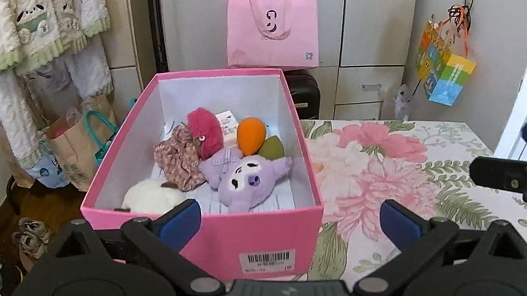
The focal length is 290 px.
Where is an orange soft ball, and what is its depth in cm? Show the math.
Position in the image: (250, 131)
Edge pixels: (237, 136), (265, 136)
Size in pixels = 265 - 237 = 28 px
Actual size: about 3.8 cm
Depth = focal length * actual size / size in pixels = 290 * 3.8 / 28 = 39.4 cm
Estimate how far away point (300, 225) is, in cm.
21.6
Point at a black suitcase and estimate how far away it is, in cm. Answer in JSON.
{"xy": [302, 84], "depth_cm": 98.4}
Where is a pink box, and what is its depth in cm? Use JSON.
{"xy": [225, 242], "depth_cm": 21.6}
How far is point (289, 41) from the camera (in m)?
0.944
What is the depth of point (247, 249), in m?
0.225
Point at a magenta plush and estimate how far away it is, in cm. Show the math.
Position in the image: (203, 124)
Edge pixels: (196, 109), (215, 153)
Size in pixels = sqrt((215 - 196)^2 + (153 - 109)^2) = 48 px
Actual size: about 6.1 cm
Depth = focal length * actual size / size in pixels = 290 * 6.1 / 48 = 36.9 cm
